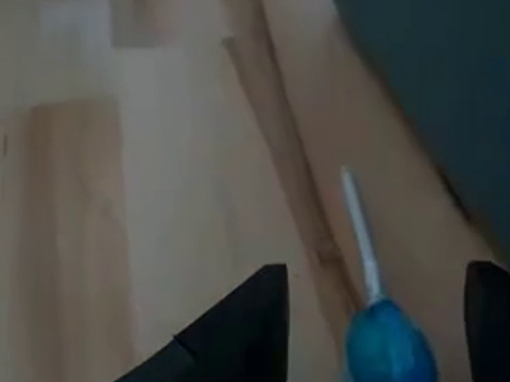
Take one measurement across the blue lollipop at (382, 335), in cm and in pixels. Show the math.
Physical size: about 1.6 cm
Endpoints: (347, 336), (422, 335)
Size in pixels = sqrt((422 - 347)^2 + (336 - 335)^2) = 75 px
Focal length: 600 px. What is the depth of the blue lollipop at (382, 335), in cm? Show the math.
Depth = focal length * physical size / size in pixels = 600 * 1.6 / 75 = 12.8 cm
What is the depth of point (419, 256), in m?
0.15
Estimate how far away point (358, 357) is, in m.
0.12
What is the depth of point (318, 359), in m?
0.13
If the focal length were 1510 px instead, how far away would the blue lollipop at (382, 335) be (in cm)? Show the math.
Depth = focal length * physical size / size in pixels = 1510 * 1.6 / 75 = 32.2 cm
